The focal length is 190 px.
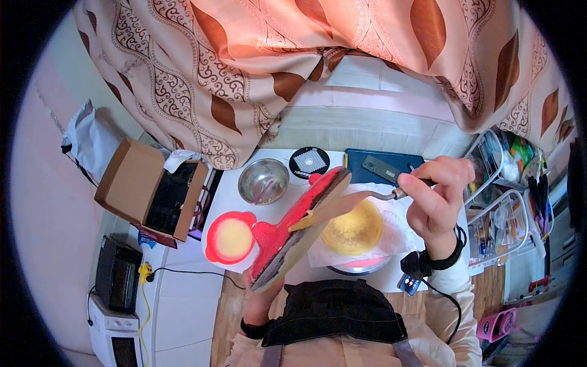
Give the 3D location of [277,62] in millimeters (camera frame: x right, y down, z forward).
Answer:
(-61, -362, 471)

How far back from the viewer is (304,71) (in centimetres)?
48.9

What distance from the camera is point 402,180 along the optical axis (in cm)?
14.1

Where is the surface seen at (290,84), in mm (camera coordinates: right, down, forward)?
(-23, -309, 522)

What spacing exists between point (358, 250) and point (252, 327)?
34.3 cm

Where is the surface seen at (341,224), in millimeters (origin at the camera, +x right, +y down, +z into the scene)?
(125, 112, 514)

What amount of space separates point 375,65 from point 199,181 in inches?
31.72

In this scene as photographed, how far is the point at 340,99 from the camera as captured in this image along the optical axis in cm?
62.0

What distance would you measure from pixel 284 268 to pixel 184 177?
0.829 metres

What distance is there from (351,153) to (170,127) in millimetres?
815

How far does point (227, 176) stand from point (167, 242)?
0.453 m

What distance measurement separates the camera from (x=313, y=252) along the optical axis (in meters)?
0.515

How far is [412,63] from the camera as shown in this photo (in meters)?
0.344

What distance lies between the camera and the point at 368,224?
504 mm

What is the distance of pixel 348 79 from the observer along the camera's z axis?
518 mm

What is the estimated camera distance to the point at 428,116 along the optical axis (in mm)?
568

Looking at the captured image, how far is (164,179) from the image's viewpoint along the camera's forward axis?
77.7 cm
